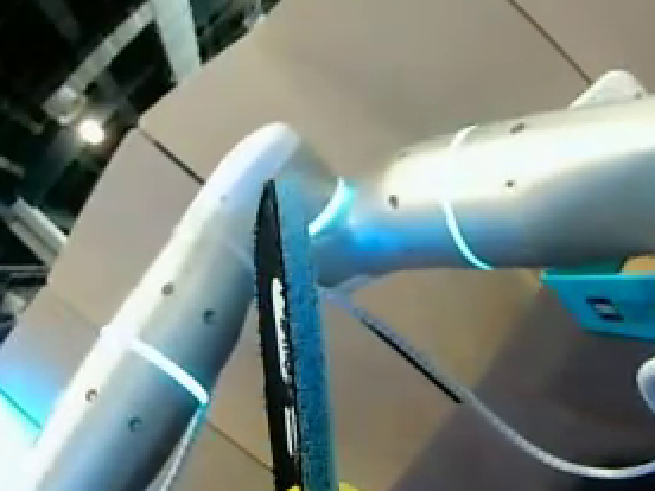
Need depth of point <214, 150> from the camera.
It's roughly 169.2 centimetres from the lens.

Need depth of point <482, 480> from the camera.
It's roughly 73.0 centimetres from the lens.

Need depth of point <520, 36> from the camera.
It's roughly 186.1 centimetres from the lens.

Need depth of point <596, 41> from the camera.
It's roughly 180.5 centimetres from the lens.

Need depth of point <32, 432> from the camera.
It's roughly 153.6 centimetres from the lens.

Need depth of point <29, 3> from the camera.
It's roughly 406.8 centimetres from the lens.

